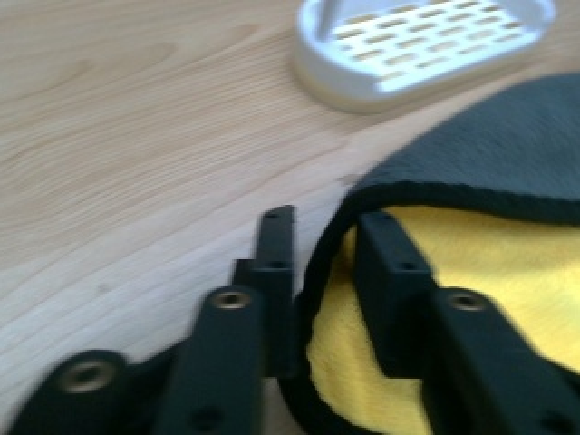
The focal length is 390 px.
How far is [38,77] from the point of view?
180mm

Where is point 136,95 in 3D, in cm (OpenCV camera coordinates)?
(-7.2, -5.7, 18.3)

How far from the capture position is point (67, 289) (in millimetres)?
133

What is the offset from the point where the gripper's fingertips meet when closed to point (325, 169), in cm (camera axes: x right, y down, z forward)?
(0.7, -2.9, 6.3)

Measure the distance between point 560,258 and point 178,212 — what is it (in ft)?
0.483

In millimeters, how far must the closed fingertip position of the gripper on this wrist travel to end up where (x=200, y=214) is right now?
62

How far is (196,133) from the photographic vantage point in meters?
0.177

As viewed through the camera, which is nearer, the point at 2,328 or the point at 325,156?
the point at 2,328

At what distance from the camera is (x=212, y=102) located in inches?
7.40

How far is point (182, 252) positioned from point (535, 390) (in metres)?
0.120

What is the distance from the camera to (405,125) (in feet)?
0.653

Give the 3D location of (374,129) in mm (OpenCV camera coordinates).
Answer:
(41, -43, 195)

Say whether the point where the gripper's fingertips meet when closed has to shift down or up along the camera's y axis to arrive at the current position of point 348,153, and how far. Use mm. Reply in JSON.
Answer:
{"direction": "up", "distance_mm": 38}

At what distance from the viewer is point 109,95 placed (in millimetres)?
181

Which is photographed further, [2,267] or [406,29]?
[406,29]

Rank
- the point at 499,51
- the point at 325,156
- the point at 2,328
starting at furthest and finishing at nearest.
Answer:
the point at 499,51 > the point at 325,156 > the point at 2,328

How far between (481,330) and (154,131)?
0.506 feet

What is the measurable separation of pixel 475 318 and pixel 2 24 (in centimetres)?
24.6

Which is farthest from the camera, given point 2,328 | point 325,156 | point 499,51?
point 499,51

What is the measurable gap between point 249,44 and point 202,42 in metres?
0.025

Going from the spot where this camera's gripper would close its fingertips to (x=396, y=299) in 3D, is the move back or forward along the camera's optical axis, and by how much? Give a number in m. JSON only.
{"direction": "back", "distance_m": 0.038}

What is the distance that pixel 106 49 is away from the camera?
196 millimetres

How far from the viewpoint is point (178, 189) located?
0.160 m

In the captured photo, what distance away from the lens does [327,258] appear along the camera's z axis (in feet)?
0.340

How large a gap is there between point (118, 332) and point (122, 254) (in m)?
0.028

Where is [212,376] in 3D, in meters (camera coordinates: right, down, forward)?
(-0.011, 0.022, 0.054)

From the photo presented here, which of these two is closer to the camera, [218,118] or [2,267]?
[2,267]
